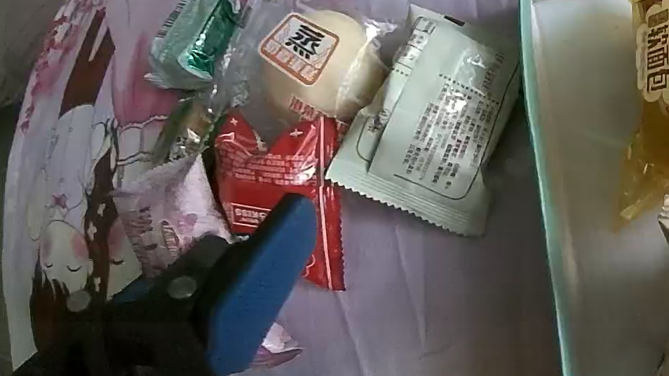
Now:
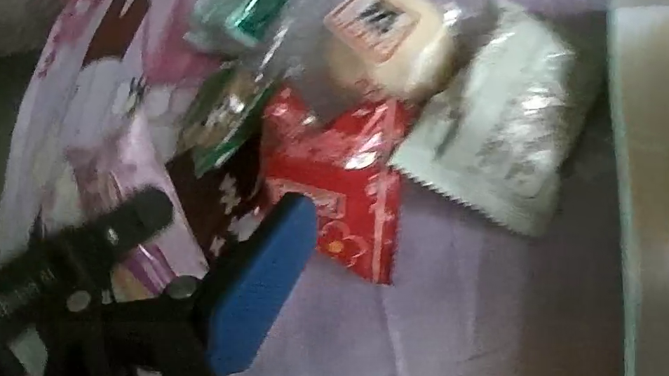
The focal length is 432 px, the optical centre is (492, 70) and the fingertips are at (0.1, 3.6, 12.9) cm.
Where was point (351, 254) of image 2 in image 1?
[305, 264]
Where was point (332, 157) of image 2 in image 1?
[275, 177]
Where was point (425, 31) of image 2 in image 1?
[348, 49]
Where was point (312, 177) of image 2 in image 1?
[261, 198]
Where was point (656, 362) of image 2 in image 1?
[600, 350]
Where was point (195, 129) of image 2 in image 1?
[161, 164]
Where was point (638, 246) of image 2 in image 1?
[572, 238]
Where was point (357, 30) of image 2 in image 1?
[287, 55]
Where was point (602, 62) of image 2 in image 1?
[519, 59]
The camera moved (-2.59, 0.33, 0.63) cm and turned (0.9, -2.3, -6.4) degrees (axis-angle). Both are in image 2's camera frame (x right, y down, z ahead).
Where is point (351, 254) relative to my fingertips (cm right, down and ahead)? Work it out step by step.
In image 1: (305, 264)
Lens distortion: too large to triangulate
Depth ≈ 14.9 cm
Right of the camera ≈ -5.4 cm
Down from the camera ≈ 7.1 cm
From the fingertips = (right, down, depth) - fingertips = (-5.4, 7.1, 14.9) - (0.1, 3.6, 12.9) = (-5.5, 3.5, 2.0) cm
Between the fingers? no
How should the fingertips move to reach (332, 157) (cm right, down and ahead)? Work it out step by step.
In image 1: (275, 177)
Lens distortion: too large to triangulate
Depth ≈ 14.9 cm
Right of the camera ≈ -5.9 cm
Down from the camera ≈ 3.2 cm
From the fingertips = (right, down, depth) - fingertips = (-5.9, 3.2, 14.9) - (0.1, 3.6, 12.9) = (-6.0, -0.4, 2.0) cm
Between the fingers? no
